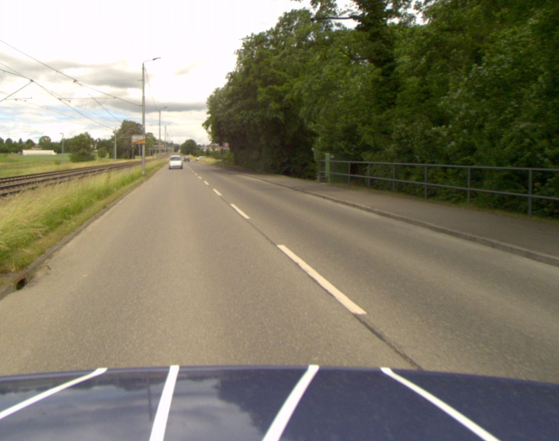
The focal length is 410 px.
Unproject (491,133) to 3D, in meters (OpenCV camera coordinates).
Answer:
(5.47, -2.44, 12.70)

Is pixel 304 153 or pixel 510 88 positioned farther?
pixel 304 153

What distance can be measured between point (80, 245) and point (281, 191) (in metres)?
13.3

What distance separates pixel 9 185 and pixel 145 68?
1339 cm

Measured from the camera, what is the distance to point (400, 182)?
17041 mm

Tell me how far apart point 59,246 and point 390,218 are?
8.37m

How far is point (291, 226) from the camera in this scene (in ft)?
33.8

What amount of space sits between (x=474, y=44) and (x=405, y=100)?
355 centimetres

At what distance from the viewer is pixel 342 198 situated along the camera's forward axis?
16.5 metres

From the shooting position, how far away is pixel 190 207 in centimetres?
1309

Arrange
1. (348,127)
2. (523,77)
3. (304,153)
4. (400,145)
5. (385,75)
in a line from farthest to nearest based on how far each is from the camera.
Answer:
(304,153)
(348,127)
(385,75)
(400,145)
(523,77)

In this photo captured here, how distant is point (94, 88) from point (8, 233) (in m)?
26.6

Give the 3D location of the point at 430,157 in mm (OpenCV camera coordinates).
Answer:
(4772, -2204, 15348)

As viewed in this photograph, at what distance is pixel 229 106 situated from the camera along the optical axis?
34104mm

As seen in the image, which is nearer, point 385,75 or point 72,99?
point 385,75

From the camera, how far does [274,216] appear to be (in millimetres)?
11844

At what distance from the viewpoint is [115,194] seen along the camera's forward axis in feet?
52.5

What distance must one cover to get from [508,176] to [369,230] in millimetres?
4143

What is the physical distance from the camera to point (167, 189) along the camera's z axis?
19.5m

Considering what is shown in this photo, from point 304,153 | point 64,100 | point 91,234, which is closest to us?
point 91,234

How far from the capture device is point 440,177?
14.9m

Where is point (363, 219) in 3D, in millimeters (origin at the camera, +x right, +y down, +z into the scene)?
(2064, -74, 12056)

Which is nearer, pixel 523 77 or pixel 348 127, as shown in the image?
pixel 523 77
